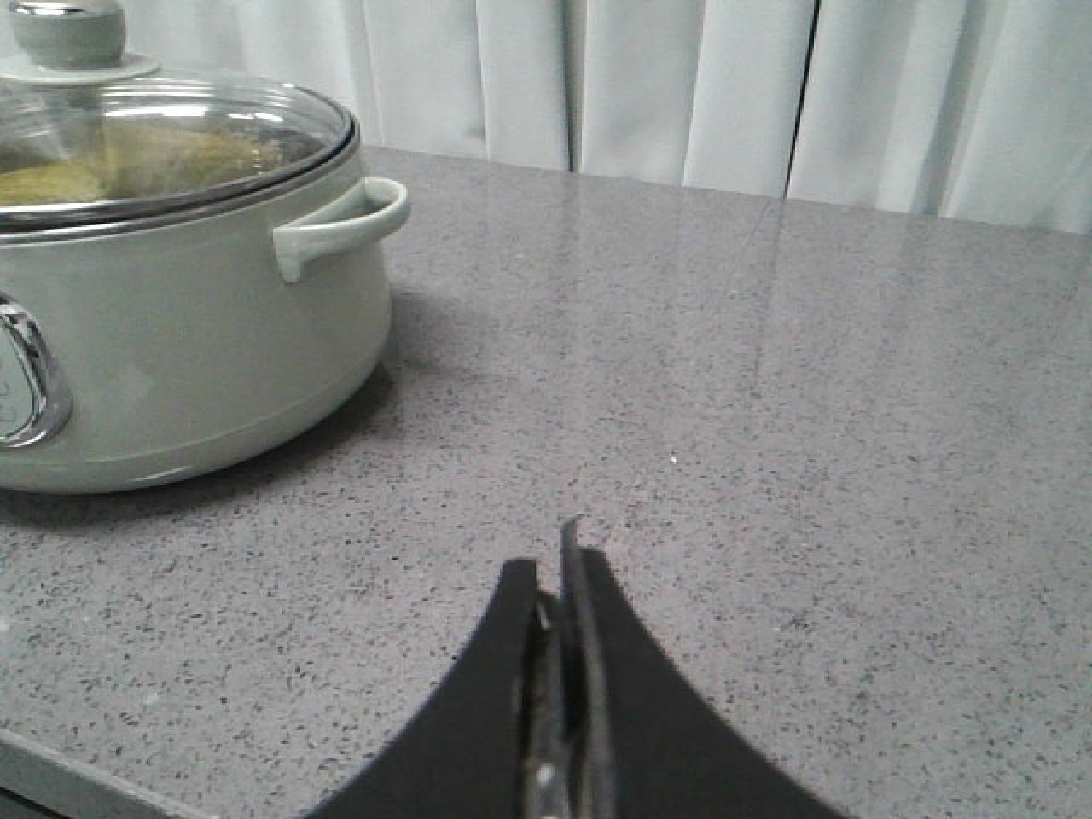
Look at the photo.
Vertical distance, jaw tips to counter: 16.7 cm
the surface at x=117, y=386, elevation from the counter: 7.2 cm
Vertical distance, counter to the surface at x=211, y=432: 4.0 cm
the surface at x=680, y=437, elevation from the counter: 0.0 cm
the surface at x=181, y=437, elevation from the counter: 4.2 cm
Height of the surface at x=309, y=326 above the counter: 7.4 cm
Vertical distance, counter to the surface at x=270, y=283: 10.1 cm
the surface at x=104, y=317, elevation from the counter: 10.2 cm
